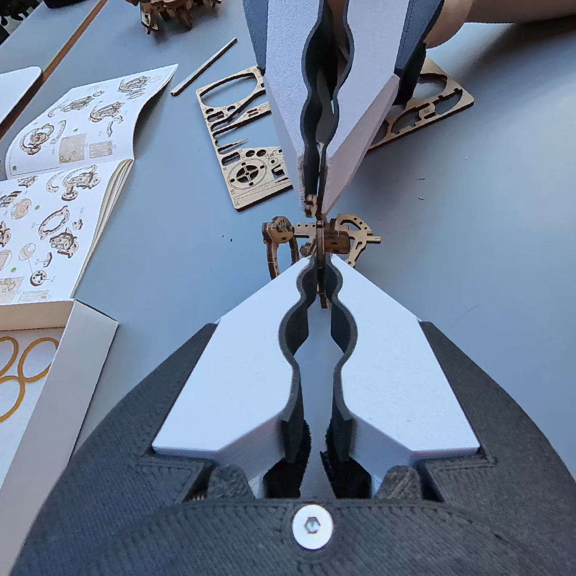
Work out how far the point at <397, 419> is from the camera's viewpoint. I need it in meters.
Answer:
around 0.067 meters
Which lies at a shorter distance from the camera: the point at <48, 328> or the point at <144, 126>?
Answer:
the point at <48, 328>
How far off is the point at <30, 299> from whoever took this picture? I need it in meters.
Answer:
around 0.258 meters
